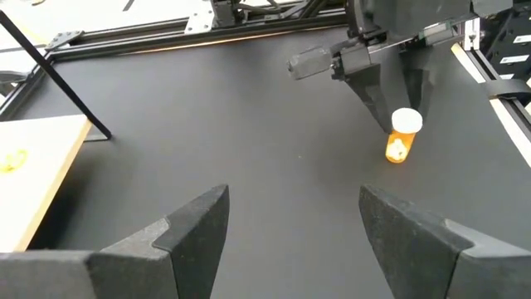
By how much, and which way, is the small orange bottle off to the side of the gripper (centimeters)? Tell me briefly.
12.3 centimeters to the right, approximately.
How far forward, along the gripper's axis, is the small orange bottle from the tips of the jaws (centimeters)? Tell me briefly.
15.7 centimeters more.
